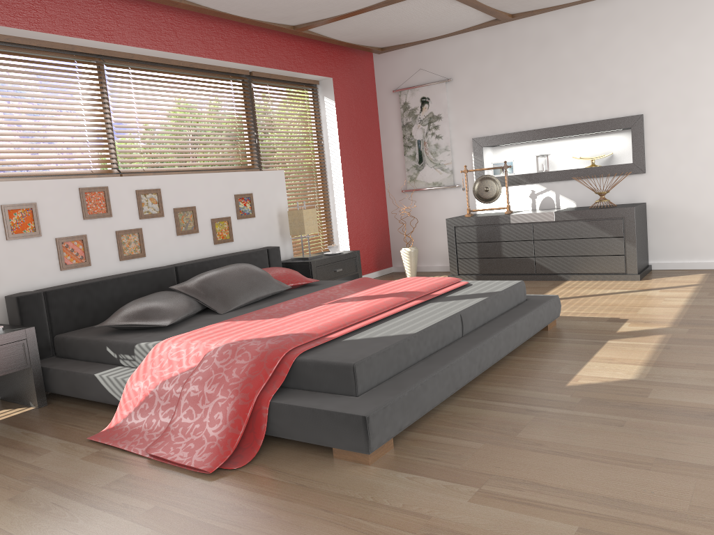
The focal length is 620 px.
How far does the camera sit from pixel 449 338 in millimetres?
2942

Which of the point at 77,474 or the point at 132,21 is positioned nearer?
the point at 77,474

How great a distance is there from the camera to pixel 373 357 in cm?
242

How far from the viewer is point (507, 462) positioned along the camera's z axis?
2071mm

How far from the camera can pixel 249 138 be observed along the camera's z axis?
18.0 feet

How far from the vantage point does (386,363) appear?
248cm

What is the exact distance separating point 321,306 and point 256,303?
76 centimetres

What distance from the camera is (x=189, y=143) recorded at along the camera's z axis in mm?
5004

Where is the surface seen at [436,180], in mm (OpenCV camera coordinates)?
(849, -923, 6576)

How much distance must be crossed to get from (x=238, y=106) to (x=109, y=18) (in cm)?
140

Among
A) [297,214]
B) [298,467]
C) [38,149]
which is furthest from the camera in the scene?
[297,214]

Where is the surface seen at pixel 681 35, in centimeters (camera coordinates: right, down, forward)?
(269, -192, 512)

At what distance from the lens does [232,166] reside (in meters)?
5.33

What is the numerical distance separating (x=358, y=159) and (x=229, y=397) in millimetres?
4496

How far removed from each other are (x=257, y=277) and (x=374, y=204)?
9.71 feet

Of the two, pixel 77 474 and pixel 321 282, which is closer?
pixel 77 474

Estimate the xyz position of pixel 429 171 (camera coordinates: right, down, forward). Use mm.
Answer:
(772, -1025, 6611)

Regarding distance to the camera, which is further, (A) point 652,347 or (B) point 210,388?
(A) point 652,347

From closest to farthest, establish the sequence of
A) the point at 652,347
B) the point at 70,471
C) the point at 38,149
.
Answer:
1. the point at 70,471
2. the point at 652,347
3. the point at 38,149

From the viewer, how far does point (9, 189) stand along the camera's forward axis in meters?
3.52

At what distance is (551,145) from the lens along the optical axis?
20.0 ft

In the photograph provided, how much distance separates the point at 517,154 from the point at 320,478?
16.2 ft

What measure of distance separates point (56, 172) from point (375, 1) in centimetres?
261
